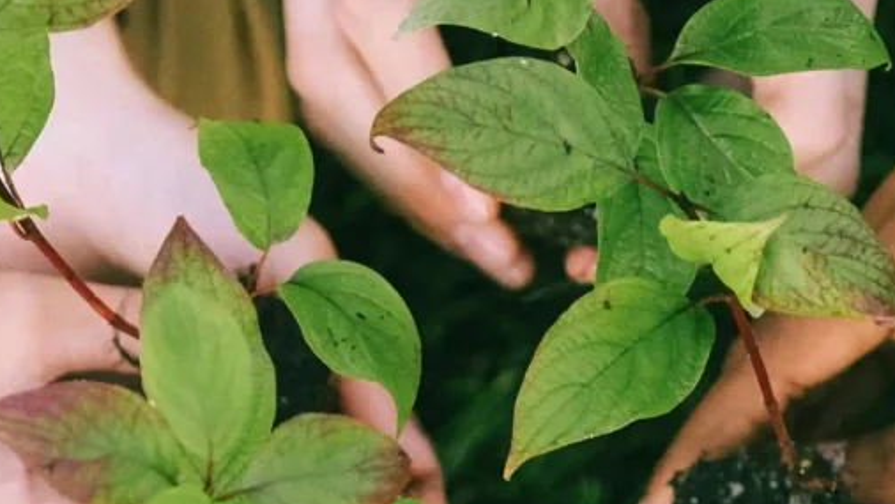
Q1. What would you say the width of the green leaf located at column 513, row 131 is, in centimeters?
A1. 2.4 cm

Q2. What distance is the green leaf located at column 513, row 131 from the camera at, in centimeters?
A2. 32.8 cm

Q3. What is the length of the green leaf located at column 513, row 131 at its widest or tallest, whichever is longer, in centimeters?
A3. 4.3 cm

